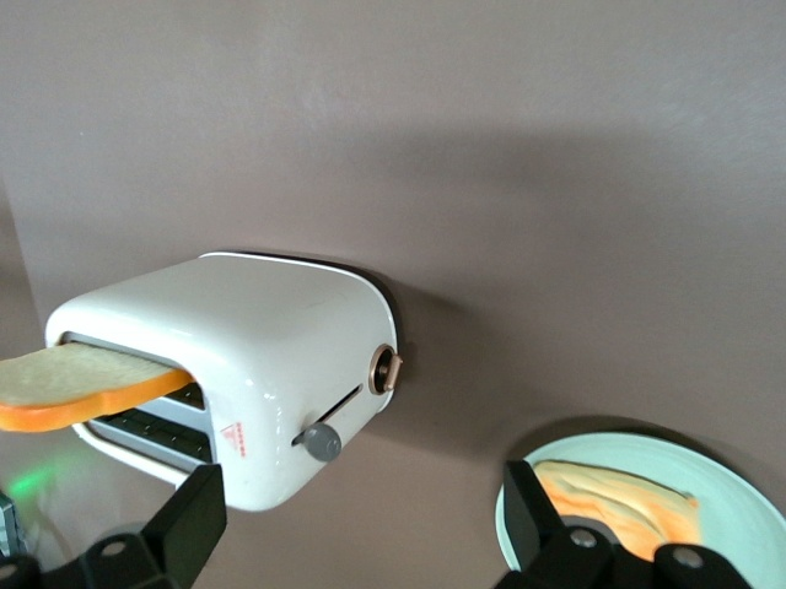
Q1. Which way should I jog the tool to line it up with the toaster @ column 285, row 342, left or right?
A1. Confirmed: left.

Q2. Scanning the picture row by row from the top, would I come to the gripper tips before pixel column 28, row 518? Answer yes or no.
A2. Yes.

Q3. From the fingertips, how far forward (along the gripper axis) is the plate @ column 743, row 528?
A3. Approximately 14.9 cm.

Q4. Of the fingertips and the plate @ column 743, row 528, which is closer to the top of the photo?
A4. The fingertips are closer to the top edge than the plate @ column 743, row 528.

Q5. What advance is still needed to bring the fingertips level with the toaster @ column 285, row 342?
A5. 13.5 cm or so.

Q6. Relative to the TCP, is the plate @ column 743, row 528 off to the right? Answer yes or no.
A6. yes

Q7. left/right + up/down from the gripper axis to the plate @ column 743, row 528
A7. Shift 24.2 cm right and 12.4 cm down.

